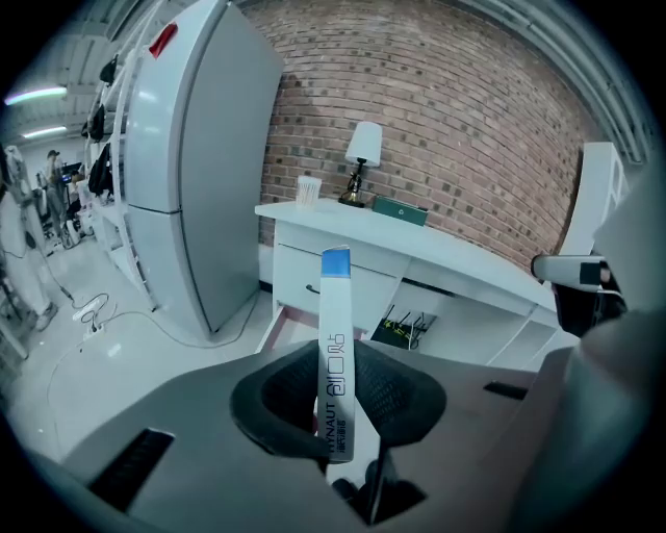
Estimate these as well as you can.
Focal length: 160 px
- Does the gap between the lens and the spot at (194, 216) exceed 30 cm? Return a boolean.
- True
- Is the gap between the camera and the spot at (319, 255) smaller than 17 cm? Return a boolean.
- False
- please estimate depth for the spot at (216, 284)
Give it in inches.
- 28.0 in from the camera.
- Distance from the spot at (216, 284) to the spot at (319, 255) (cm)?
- It comes to 67.1 cm.
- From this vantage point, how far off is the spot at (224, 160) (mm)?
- Roughly 518 mm.
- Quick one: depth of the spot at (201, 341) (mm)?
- Close to 695 mm.
